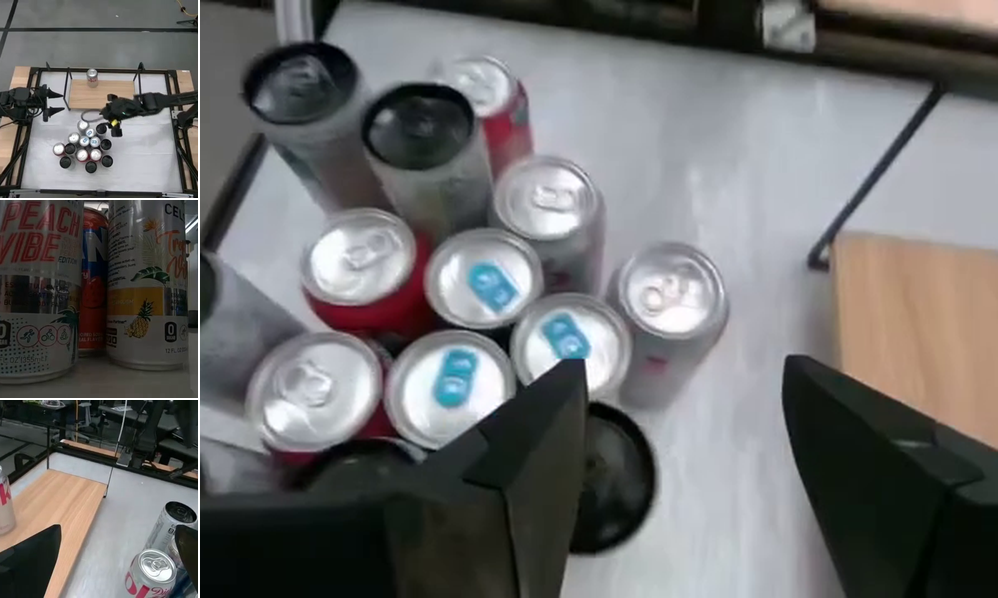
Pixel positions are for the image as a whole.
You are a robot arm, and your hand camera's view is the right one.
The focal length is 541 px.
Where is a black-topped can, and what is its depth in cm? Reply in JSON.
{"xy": [602, 474], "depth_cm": 20.8}
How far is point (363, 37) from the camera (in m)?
0.49
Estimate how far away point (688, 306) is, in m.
0.28
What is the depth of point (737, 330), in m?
0.40
